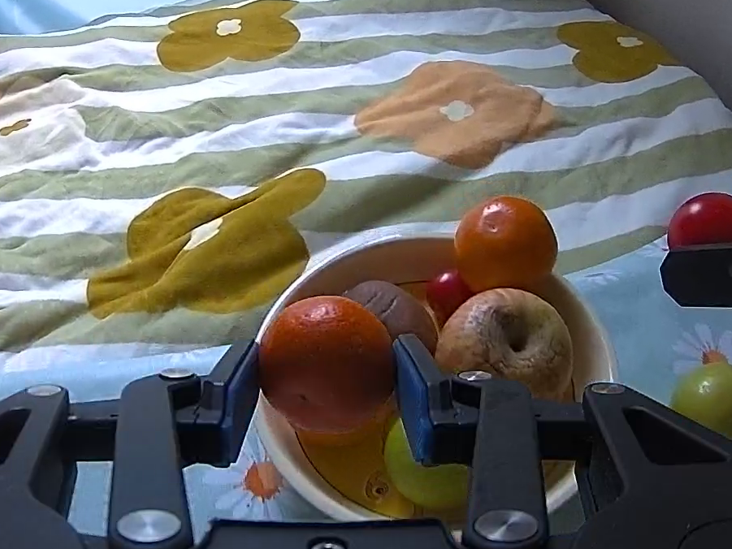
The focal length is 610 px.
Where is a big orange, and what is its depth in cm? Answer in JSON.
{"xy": [326, 353], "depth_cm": 13.4}
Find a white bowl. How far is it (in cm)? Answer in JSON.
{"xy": [398, 261], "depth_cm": 38.4}
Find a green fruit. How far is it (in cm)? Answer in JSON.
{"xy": [718, 397], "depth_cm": 26.2}
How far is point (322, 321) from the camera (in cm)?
13.8
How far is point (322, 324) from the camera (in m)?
0.137
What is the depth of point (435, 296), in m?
0.360
